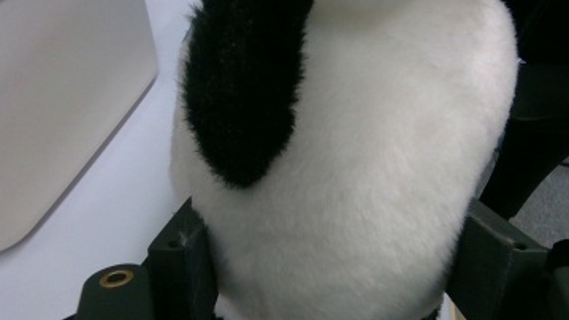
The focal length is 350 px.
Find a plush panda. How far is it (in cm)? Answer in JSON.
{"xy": [343, 194], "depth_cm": 7.2}
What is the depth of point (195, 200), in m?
0.087
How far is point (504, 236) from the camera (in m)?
0.073
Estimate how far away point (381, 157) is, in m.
0.071
